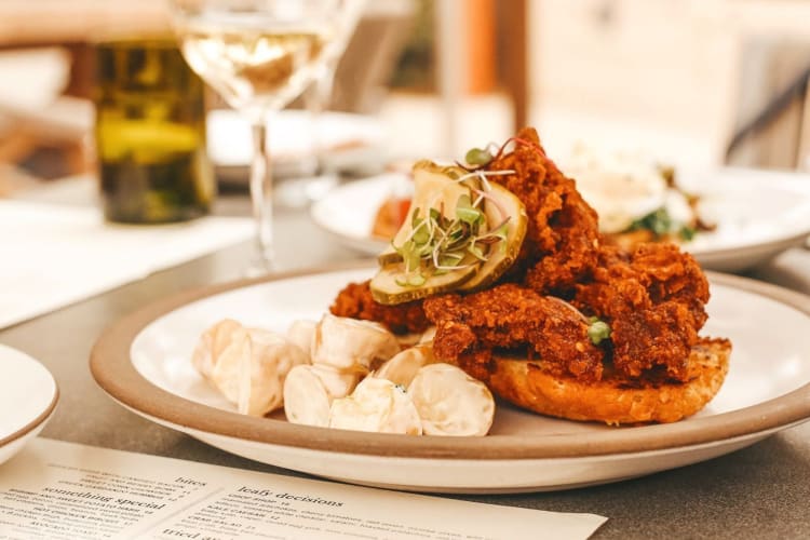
> Set the gripper width for the green glass bottle: how wide is it (metres)? A rough figure will do.
0.07m
> Give an estimate of the distance between the microgreens garnish at x=451, y=237 and the green glass bottle at x=151, y=133. (in metres) A rough figure will do.
0.48m
> How long is the green glass bottle from one end to the other (metres)? A rough figure will do.
0.12m
> When you look at this picture and think about how far things are from the camera, which would you say is nearer, the golden brown biscuit or the green glass bottle?
the golden brown biscuit
> Okay, the microgreens garnish at x=451, y=237 versus the white ceramic plate at x=295, y=142: which one's closer to the camera?
the microgreens garnish
> What would a ruler say the microgreens garnish at x=451, y=237 is, lengthwise (metres)? A rough figure will do.
0.06m
